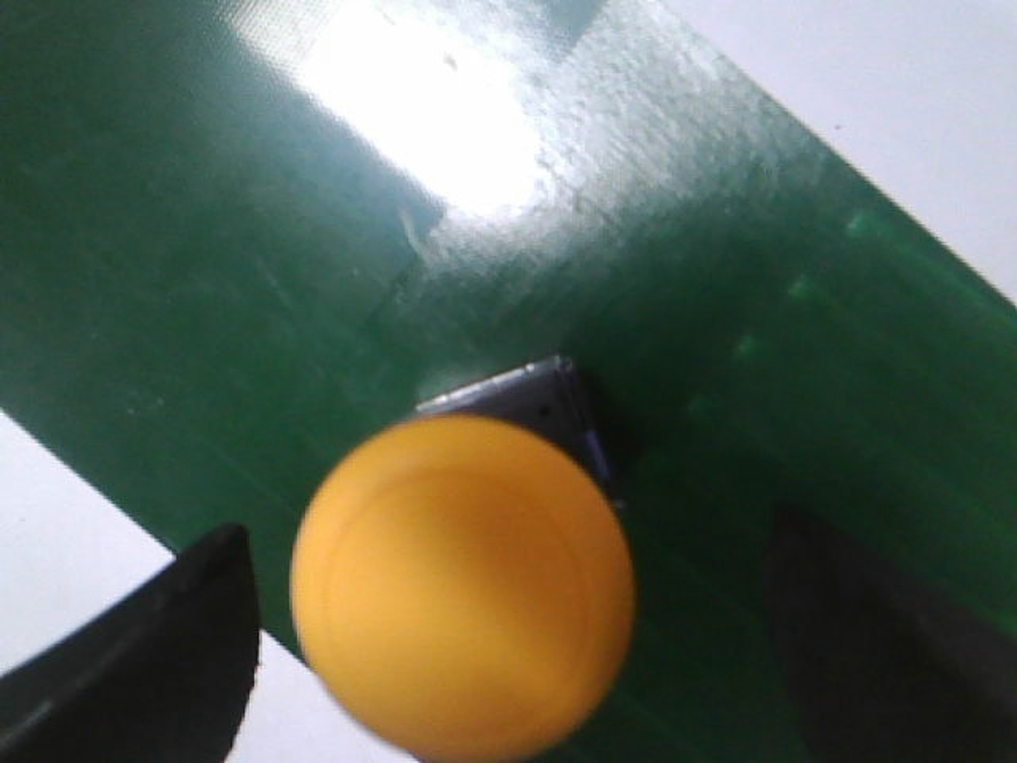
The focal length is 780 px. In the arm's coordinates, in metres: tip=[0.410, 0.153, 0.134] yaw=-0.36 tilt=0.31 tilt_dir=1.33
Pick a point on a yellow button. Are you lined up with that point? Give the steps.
Yellow button: pixel (464, 592)
Spot straight below the gripper: (523, 578)
Error right in the picture ≈ -0.005 m
Error up in the picture ≈ 0.010 m
Picture right, in the arm's axes = (cos(yaw), sin(yaw)) = (cos(-0.36), sin(-0.36)) = (0.936, -0.352)
Picture up, in the arm's axes = (-sin(yaw), cos(yaw)) = (0.352, 0.936)
Move = error right × picture right + error up × picture up = -0.005 × (0.936, -0.352) + 0.010 × (0.352, 0.936) = (-0.001, 0.011) m
New position = tip + move = (0.410, 0.153) + (-0.001, 0.011) = (0.409, 0.164) m
Length of the move = √((-0.001)² + 0.011²) = 0.011 m
Lined up (within 0.02 m)? 0.011 < 0.02, so yes
